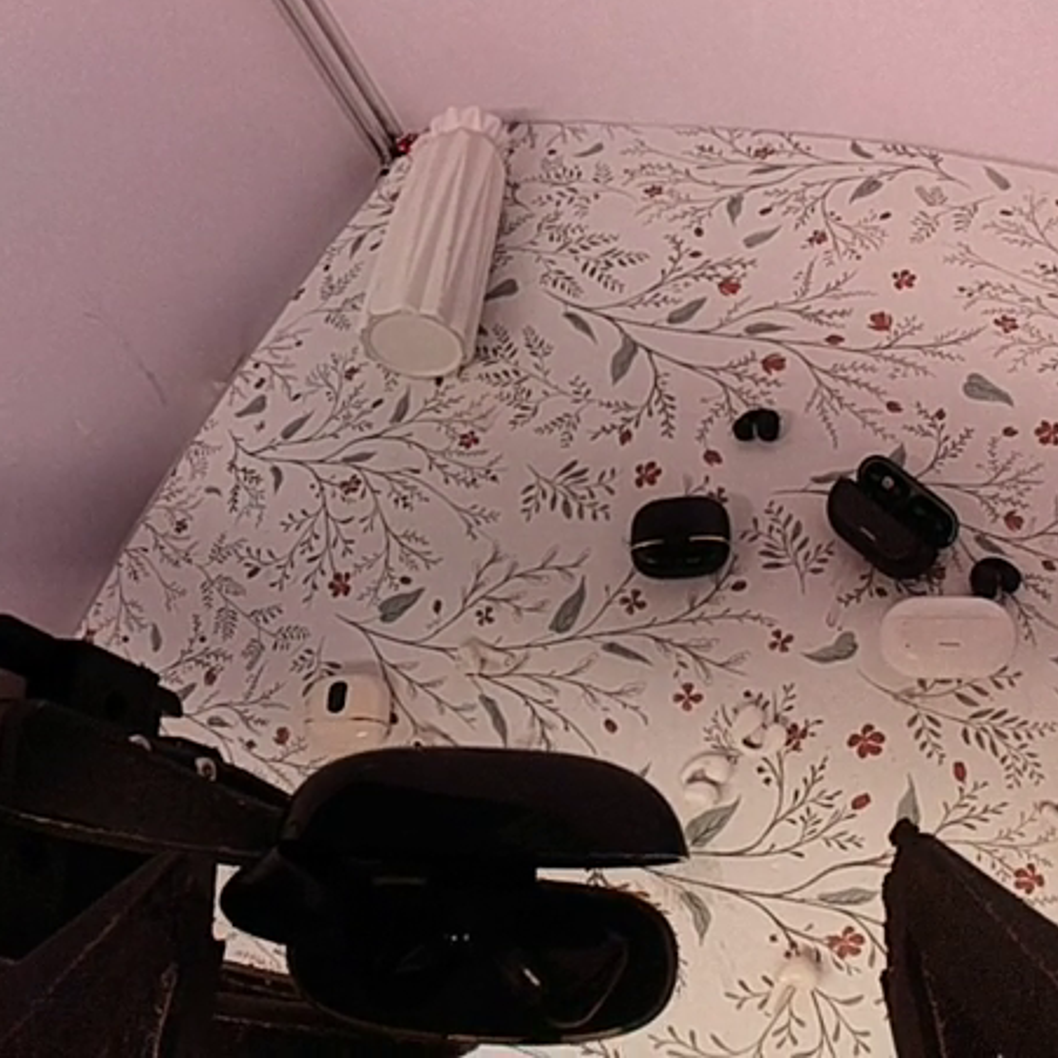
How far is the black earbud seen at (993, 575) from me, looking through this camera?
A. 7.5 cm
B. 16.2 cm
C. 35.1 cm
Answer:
C.
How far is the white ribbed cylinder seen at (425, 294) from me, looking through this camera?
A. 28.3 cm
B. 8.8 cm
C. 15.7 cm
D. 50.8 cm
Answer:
D.
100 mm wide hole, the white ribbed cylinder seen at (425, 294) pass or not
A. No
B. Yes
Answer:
B.
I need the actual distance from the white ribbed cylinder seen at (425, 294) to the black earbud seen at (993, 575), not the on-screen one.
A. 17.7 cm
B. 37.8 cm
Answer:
B.
